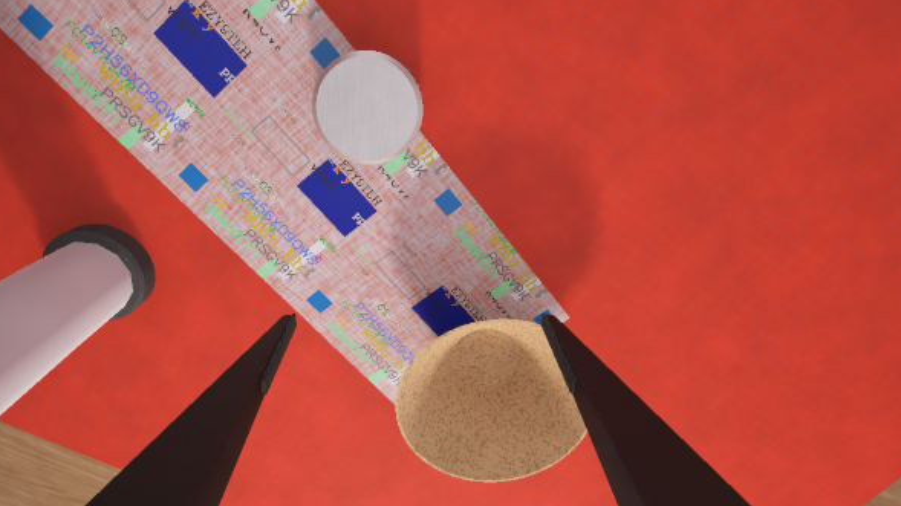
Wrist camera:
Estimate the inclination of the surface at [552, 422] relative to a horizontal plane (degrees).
55
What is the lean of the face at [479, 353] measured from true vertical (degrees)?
90
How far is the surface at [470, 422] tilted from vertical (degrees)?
36
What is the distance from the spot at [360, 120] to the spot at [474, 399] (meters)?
0.301
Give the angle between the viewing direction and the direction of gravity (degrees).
23
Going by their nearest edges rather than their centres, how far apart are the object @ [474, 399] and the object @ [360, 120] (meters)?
0.145
